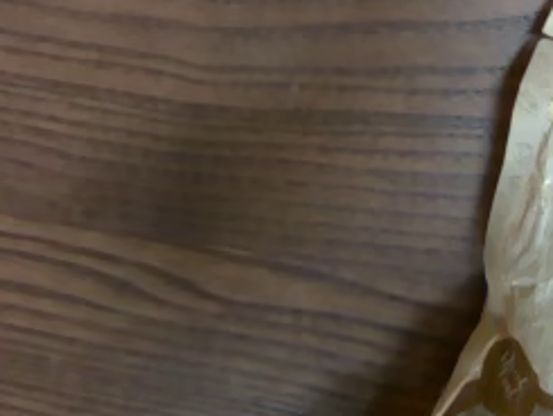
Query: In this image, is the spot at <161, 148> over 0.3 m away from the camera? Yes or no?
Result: no
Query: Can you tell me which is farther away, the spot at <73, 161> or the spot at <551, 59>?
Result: the spot at <73, 161>
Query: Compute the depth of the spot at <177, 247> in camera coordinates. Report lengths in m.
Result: 0.222 m
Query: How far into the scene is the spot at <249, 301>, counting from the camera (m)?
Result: 0.220 m
